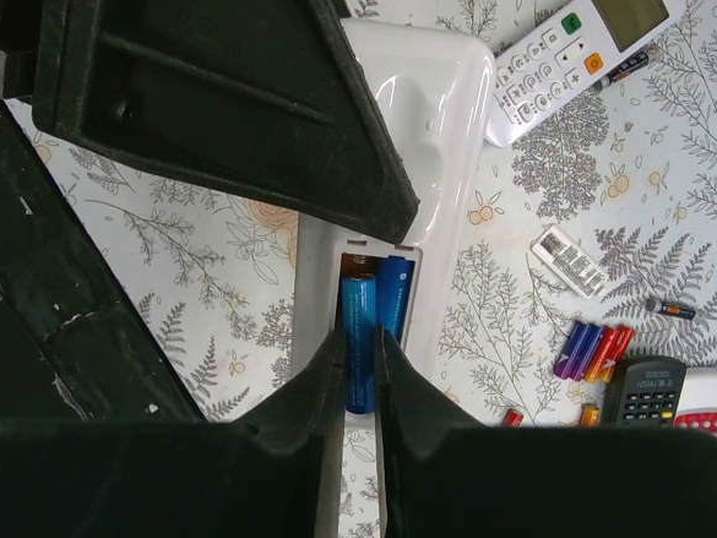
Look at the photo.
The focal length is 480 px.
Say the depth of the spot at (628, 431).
About 3.3 centimeters from the camera.
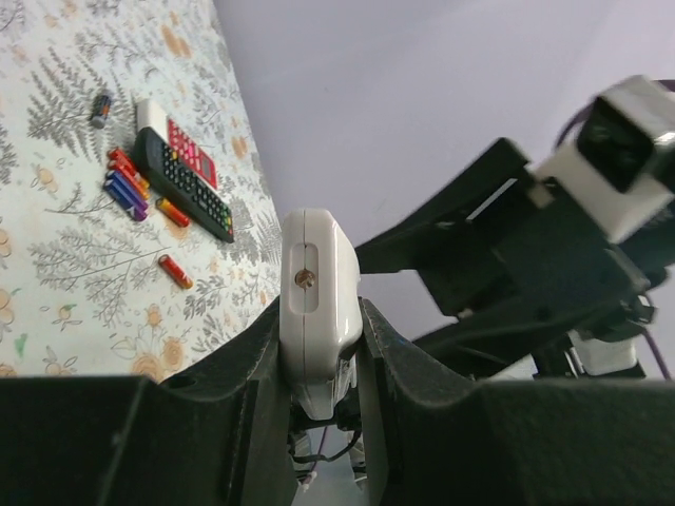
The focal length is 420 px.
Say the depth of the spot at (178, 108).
About 49.6 centimeters from the camera.
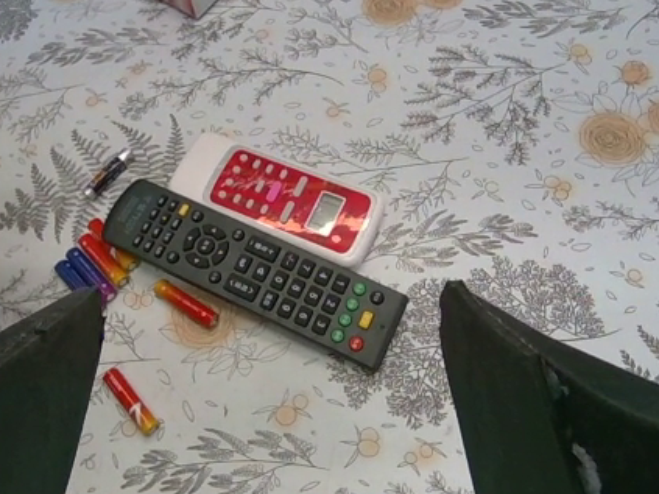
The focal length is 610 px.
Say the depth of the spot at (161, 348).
About 35.8 centimeters from the camera.
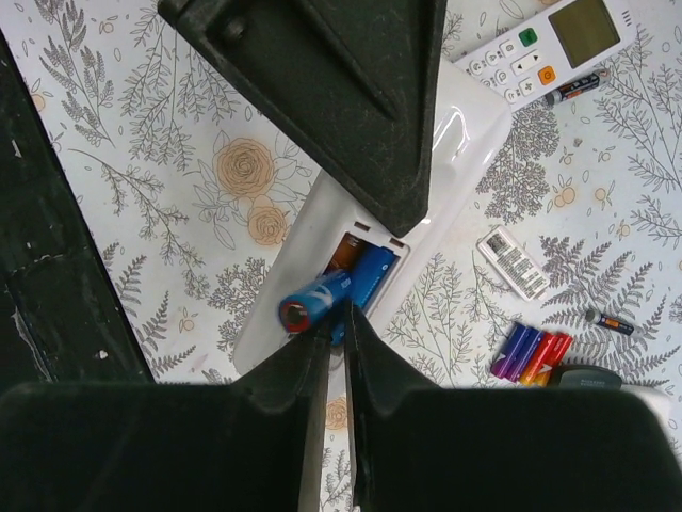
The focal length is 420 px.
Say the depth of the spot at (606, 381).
About 29.2 centimeters from the camera.
